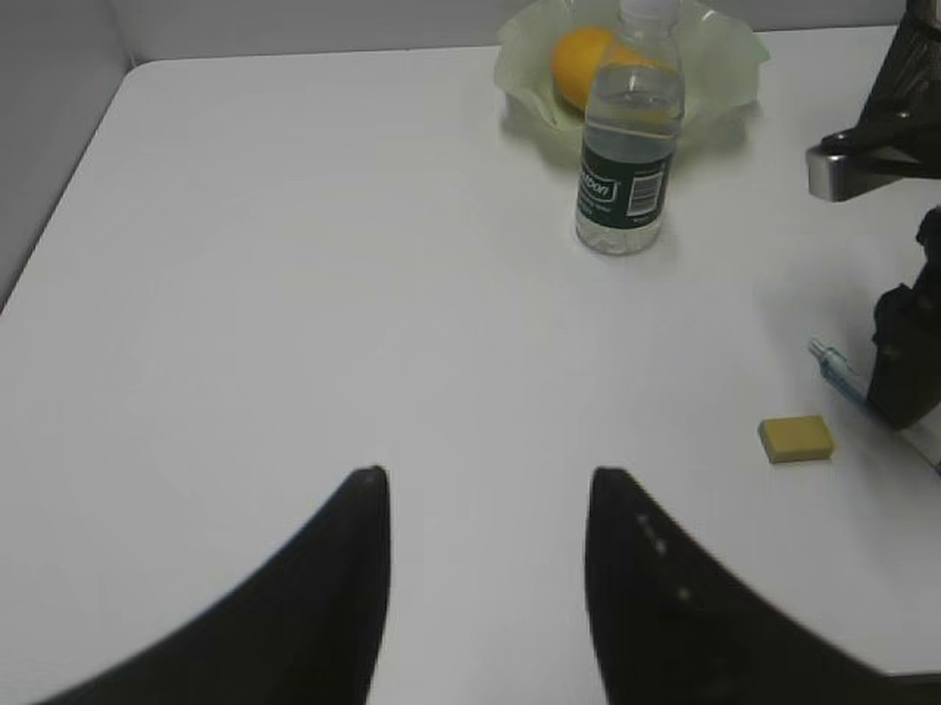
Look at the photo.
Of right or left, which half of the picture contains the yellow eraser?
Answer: right
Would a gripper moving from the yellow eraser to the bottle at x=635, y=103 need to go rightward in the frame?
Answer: no
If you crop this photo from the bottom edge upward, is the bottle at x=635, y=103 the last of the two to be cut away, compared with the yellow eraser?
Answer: yes
